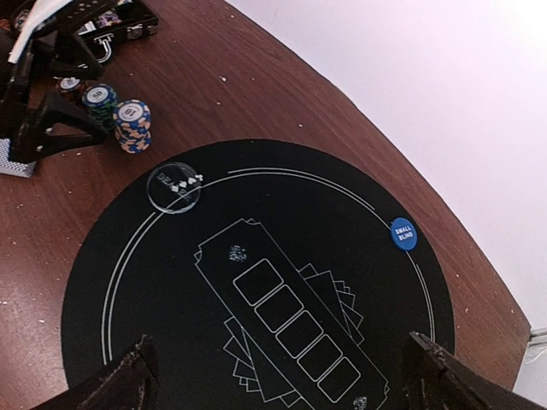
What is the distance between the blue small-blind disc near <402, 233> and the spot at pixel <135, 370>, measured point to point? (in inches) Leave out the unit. 14.8
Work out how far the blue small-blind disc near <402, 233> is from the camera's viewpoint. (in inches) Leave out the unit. 14.9
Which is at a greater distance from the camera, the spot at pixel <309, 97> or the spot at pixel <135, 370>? spot at pixel <309, 97>
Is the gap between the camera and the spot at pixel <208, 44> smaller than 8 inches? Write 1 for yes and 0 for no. 0
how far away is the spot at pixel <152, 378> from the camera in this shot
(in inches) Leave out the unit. 3.3
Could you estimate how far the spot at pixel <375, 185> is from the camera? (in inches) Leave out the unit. 16.0
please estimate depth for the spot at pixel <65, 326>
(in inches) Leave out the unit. 8.3
